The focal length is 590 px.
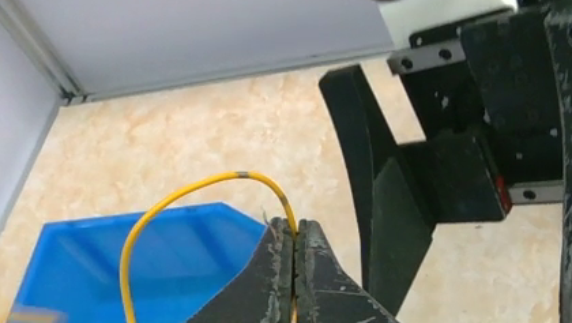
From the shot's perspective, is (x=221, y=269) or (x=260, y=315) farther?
(x=221, y=269)

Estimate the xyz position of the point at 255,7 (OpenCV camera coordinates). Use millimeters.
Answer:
(-44, -221, 845)

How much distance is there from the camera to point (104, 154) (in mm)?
844

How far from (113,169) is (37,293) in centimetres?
26.4

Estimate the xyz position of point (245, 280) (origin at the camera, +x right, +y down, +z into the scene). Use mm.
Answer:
(-7, 21, 104)

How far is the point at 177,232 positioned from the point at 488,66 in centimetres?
41.5

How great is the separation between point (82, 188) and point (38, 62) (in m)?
0.267

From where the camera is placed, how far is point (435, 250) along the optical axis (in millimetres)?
594

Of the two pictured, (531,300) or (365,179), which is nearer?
(365,179)

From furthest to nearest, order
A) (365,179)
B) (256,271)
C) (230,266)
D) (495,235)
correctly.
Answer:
(230,266), (495,235), (365,179), (256,271)

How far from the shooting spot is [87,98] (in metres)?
0.981

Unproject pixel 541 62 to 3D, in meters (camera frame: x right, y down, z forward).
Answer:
(0.102, -0.040, 0.231)

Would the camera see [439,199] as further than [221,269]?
No

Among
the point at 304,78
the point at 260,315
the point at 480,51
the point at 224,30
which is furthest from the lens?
the point at 224,30

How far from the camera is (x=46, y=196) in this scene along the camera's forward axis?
2.697 ft

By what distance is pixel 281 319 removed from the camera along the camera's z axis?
3.44 inches

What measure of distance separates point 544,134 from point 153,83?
31.58 inches

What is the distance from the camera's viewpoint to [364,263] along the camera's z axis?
0.261 metres

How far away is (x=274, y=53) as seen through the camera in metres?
0.906

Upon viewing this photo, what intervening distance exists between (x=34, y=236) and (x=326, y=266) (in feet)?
2.474

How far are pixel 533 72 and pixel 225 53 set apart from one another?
2.367 ft

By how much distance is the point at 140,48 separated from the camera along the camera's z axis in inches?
36.54

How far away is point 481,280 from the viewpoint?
0.560 m
